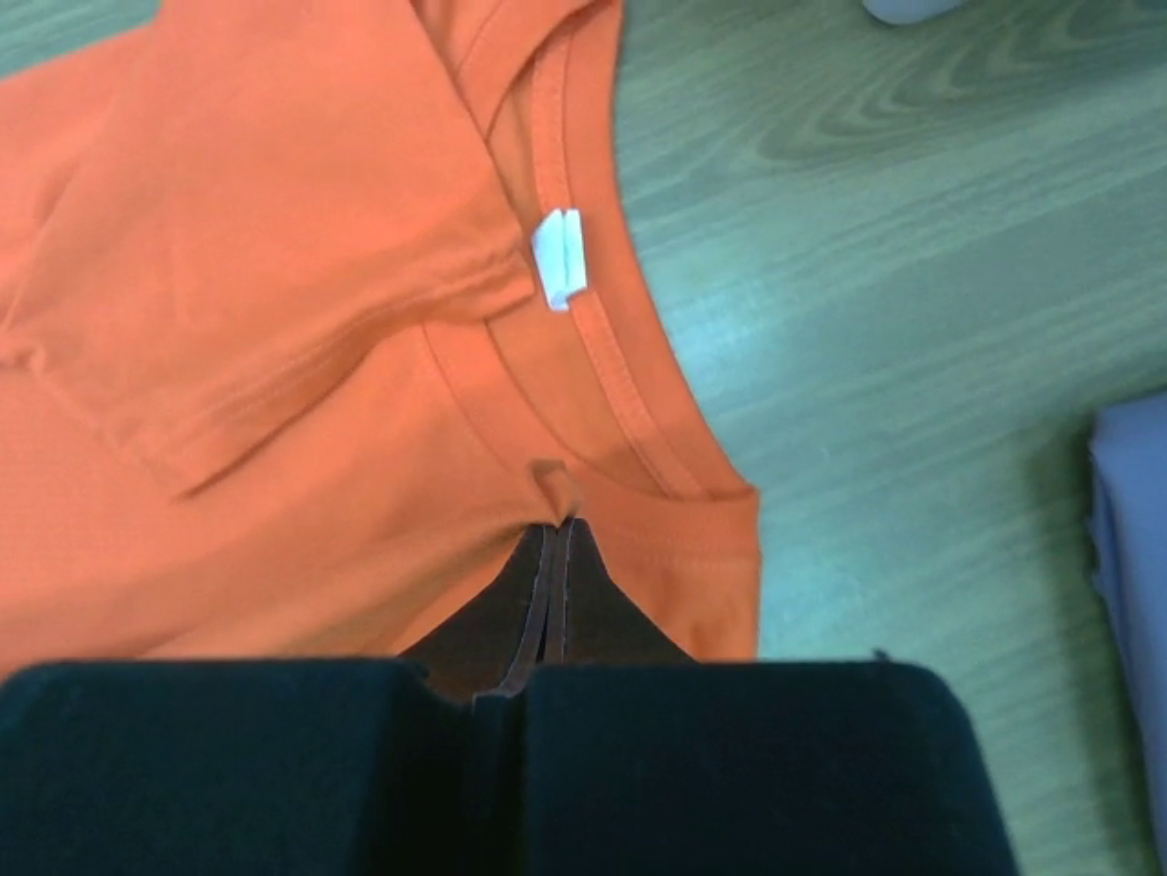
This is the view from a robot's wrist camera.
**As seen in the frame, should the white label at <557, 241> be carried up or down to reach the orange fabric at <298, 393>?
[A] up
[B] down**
B

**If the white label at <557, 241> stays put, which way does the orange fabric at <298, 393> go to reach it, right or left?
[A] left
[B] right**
B

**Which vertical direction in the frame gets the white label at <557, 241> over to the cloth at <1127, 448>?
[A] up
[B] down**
B

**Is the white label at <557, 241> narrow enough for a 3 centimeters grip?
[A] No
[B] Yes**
B

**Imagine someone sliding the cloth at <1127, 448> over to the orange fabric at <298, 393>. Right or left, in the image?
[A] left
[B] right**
A

